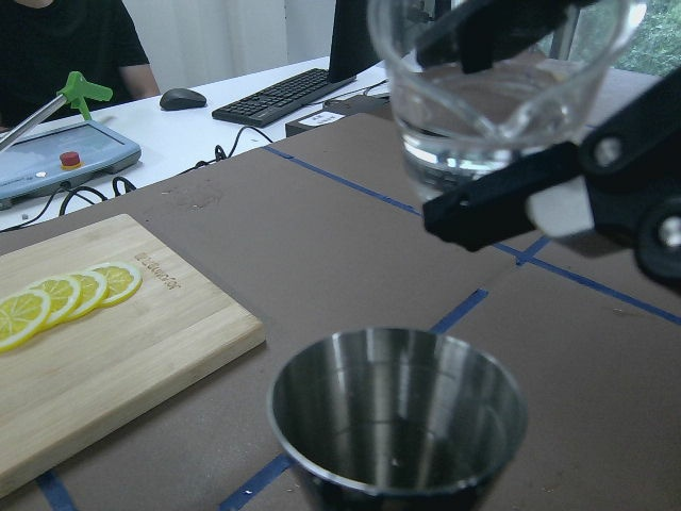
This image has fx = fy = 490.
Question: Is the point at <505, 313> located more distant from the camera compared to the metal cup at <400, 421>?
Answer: yes

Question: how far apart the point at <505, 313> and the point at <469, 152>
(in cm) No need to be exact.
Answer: 30

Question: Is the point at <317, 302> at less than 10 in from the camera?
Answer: no

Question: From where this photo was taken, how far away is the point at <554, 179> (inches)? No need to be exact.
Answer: 4

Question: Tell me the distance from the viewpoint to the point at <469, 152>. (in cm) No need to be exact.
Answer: 12

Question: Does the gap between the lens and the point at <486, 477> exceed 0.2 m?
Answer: no

